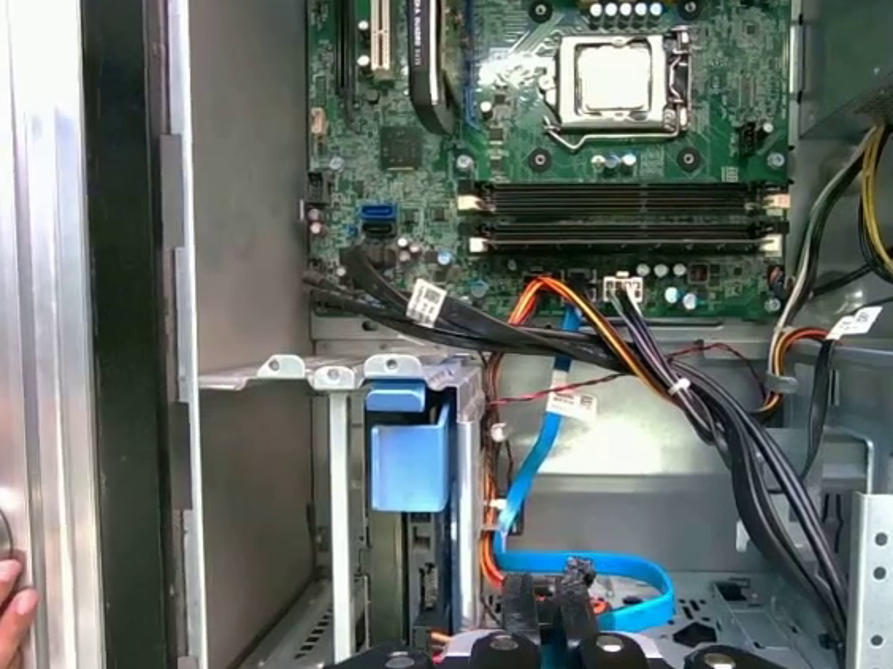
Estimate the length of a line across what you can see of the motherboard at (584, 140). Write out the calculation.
Real span ≈ 24.1 cm
Edge pixels: (309, 137), (786, 143)
Span in pixels = √((786 − 309)² + (143 − 137)²) = 477 px
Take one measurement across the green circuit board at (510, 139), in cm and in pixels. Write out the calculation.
Real span ≈ 24.1 cm
Edge pixels: (310, 137), (787, 144)
Span in pixels = √((787 − 310)² + (144 − 137)²) = 477 px
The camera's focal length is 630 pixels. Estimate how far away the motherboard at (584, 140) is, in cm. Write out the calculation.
Depth = focal length × real span / span in pixels = 630 × 24.1 / 477 = 31.8 cm
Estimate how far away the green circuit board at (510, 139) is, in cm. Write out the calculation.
Depth = focal length × real span / span in pixels = 630 × 24.1 / 477 = 31.8 cm
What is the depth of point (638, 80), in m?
0.309
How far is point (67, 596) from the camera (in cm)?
36.7
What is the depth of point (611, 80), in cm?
31.0
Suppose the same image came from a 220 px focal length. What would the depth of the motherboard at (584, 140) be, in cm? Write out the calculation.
Depth = focal length × real span / span in pixels = 220 × 24.1 / 477 = 11.1 cm
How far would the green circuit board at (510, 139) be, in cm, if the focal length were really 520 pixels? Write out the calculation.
Depth = focal length × real span / span in pixels = 520 × 24.1 / 477 = 26.3 cm
